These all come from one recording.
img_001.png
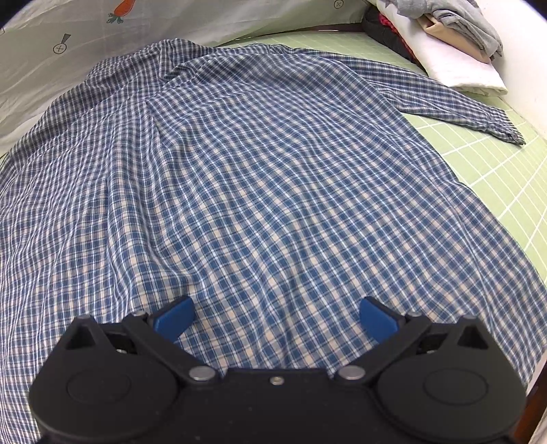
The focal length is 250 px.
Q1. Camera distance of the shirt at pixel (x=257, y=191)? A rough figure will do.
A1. That's 7 inches.

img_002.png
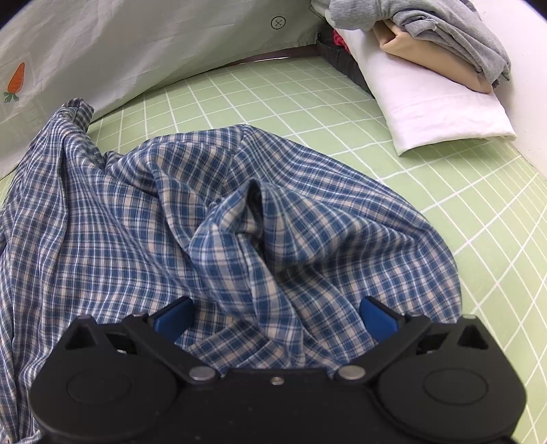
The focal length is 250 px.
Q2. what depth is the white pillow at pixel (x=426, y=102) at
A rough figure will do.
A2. Maybe 9 inches.

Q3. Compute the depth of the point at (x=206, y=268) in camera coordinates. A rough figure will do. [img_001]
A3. The depth is 6 inches.

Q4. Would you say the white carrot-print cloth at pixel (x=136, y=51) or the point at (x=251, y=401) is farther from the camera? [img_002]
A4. The white carrot-print cloth at pixel (x=136, y=51) is further.

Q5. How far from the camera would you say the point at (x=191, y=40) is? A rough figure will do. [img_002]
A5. The depth is 11 inches.

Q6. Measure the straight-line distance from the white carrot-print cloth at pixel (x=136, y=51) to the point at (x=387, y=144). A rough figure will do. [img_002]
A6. They're about 15 inches apart.

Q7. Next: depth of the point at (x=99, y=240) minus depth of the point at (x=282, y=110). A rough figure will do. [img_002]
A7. That's about -4 inches.

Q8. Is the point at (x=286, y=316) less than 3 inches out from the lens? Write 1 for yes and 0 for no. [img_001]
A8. 0

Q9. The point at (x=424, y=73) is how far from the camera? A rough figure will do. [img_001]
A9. About 14 inches from the camera.

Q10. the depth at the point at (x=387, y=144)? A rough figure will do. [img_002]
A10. Somewhere near 10 inches.

